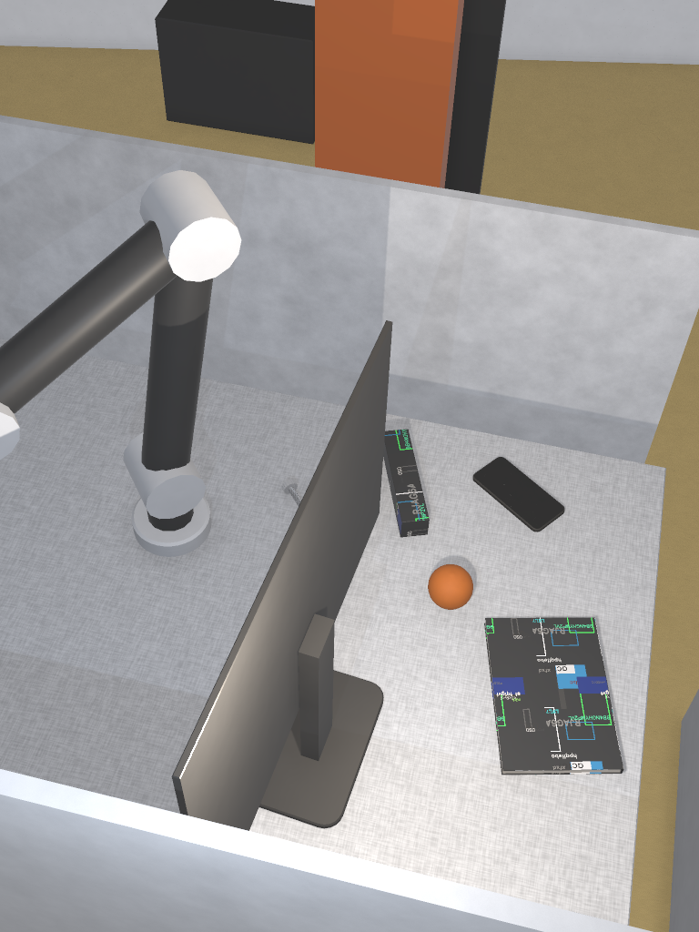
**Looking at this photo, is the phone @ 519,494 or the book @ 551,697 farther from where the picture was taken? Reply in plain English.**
The phone is the more distant one.

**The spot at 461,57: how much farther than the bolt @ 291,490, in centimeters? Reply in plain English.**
Around 95 centimeters deeper.

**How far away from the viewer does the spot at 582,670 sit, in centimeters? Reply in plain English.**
Close to 159 centimeters.

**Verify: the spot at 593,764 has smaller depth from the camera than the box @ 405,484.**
yes

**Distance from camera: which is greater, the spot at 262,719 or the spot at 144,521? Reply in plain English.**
the spot at 144,521

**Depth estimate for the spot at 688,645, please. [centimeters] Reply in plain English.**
Its depth is about 258 centimeters.

